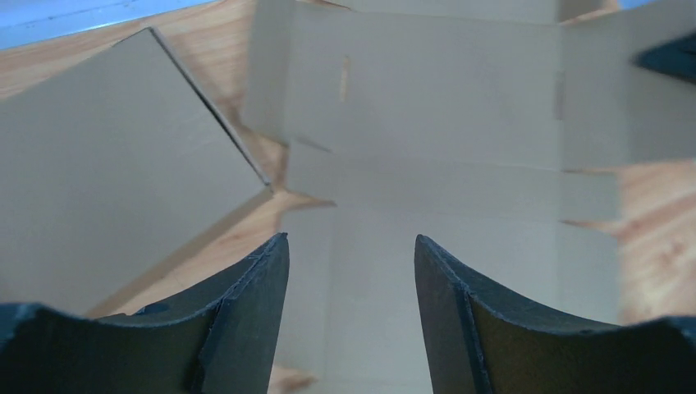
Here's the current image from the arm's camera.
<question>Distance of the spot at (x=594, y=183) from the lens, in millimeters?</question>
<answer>467 millimeters</answer>
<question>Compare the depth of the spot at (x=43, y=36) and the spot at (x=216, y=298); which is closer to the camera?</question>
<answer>the spot at (x=216, y=298)</answer>
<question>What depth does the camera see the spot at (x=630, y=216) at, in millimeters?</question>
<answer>470 millimeters</answer>
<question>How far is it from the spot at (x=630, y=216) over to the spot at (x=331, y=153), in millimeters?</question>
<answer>409 millimeters</answer>
